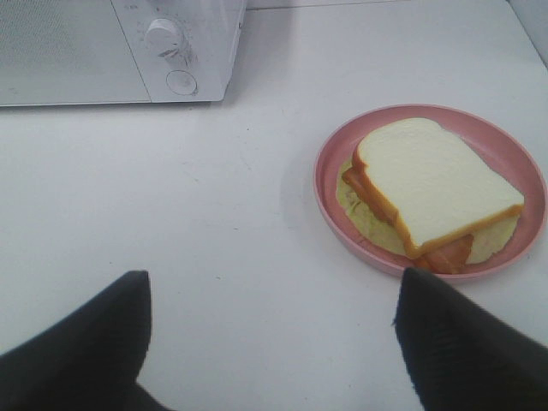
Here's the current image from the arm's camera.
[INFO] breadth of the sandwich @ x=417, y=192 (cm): 15.0
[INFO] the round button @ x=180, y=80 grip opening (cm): 3.5
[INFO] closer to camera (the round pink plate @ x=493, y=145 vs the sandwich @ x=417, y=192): sandwich
